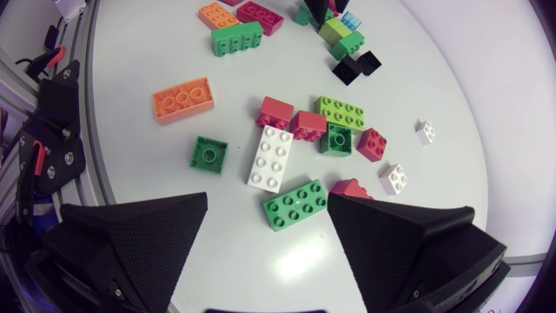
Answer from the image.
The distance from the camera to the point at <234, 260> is 0.180 meters.
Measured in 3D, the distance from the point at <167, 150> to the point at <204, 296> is 0.165 meters.
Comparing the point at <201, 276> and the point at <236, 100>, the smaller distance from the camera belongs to the point at <201, 276>.
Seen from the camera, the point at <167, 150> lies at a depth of 0.191 meters.
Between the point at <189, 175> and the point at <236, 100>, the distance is 0.098 meters.
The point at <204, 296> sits 0.161 meters from the camera.
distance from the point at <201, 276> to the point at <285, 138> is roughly 0.172 meters
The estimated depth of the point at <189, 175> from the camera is 0.191 meters.
